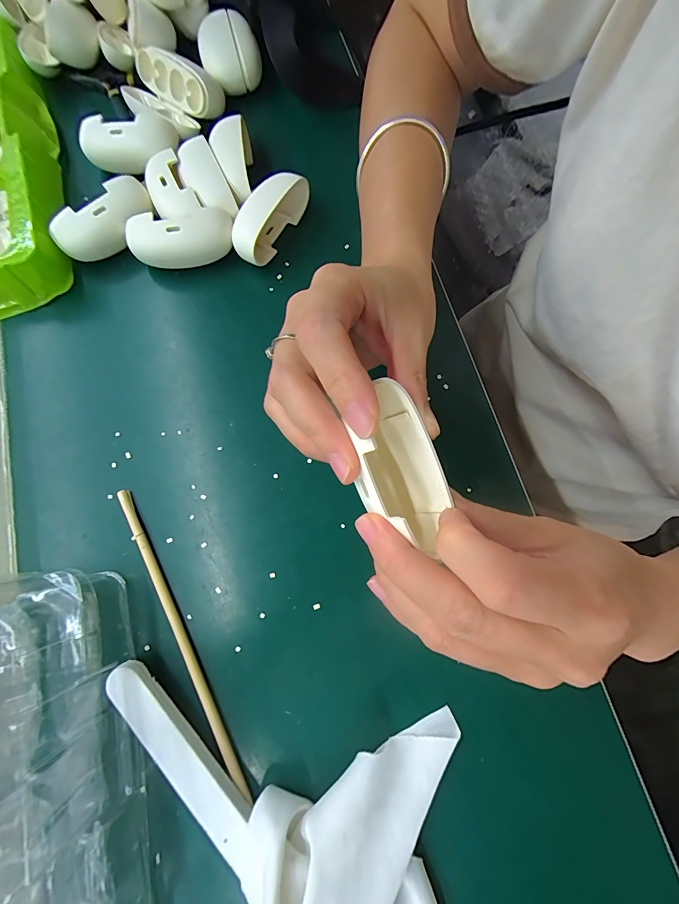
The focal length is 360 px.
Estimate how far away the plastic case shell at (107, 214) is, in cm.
24.6
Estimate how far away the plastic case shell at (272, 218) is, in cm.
24.5
